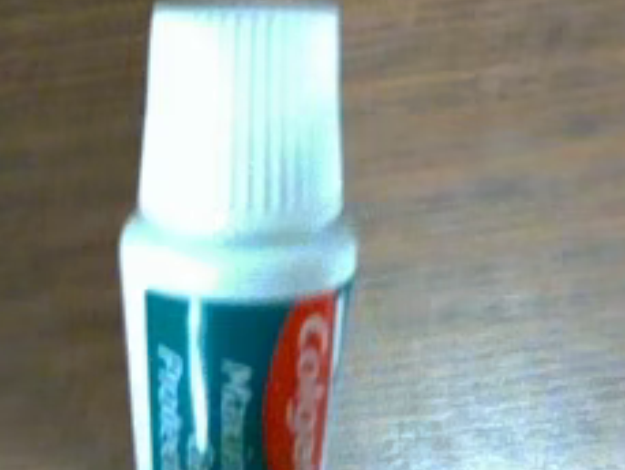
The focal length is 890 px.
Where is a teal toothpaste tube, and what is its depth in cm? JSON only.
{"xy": [241, 247], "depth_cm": 7.3}
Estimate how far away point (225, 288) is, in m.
0.07
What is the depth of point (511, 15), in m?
0.10
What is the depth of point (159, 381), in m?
0.08
